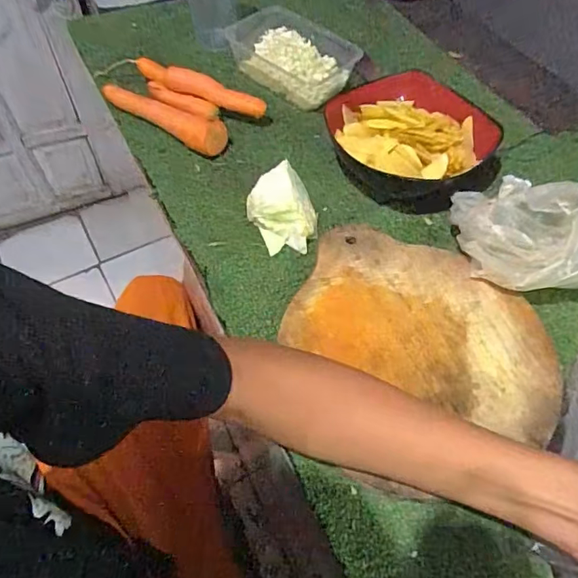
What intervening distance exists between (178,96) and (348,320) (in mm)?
379

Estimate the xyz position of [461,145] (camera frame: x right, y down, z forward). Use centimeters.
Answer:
(19.5, -16.2, 54.8)

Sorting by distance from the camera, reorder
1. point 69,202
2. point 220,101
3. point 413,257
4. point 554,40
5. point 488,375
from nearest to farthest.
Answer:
point 488,375 < point 413,257 < point 220,101 < point 554,40 < point 69,202

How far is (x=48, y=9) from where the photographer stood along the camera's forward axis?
1.317 m

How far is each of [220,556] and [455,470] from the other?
1.040 feet

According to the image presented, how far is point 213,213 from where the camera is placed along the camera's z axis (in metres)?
0.542

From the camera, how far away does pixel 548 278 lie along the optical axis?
0.423m

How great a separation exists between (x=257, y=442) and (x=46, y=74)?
52.82 inches

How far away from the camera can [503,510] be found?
0.308 meters

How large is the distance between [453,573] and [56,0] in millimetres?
1538

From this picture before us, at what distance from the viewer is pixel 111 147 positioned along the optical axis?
1655mm

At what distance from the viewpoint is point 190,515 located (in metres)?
0.528

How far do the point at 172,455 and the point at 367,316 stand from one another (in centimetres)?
27.5

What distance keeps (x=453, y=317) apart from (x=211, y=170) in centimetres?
33.0

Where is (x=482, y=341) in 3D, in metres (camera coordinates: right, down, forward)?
(0.171, 0.047, 0.427)

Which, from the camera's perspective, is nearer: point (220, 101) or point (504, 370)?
point (504, 370)

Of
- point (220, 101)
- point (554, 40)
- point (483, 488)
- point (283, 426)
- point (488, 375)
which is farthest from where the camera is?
point (554, 40)

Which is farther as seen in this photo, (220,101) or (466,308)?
(220,101)

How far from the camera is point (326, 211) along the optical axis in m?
0.556

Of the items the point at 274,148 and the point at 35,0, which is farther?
the point at 35,0

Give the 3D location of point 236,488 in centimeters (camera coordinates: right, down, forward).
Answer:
(-5.9, 22.3, 54.6)

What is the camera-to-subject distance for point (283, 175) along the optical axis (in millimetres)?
501

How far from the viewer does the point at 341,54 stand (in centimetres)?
67.6
